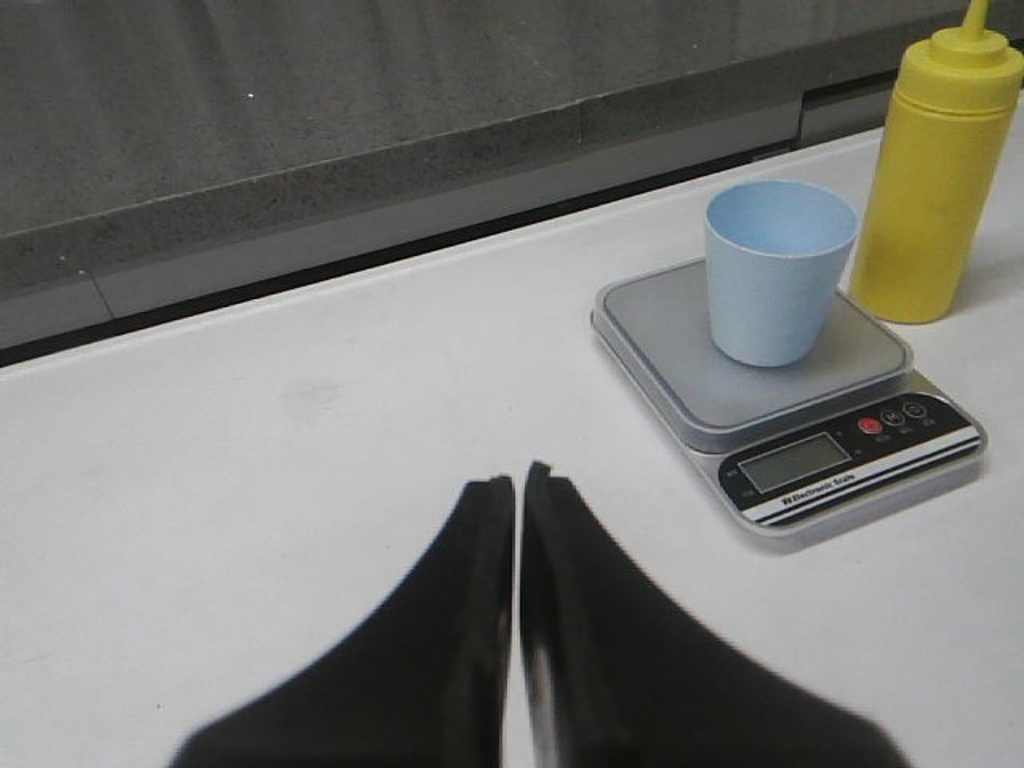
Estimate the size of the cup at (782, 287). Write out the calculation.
True size: about 10.1 cm
Edge pixels: (782, 180), (782, 365)
Apparent size = 365 - 180 = 185 px
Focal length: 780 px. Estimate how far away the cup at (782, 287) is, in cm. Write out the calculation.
Distance = focal length * true size / apparent size = 780 * 10.1 / 185 = 42.6 cm
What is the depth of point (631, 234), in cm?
62.8
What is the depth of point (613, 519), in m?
0.419
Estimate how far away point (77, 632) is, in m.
0.392
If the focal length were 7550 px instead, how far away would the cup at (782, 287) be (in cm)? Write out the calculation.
Distance = focal length * true size / apparent size = 7550 * 10.1 / 185 = 412.2 cm
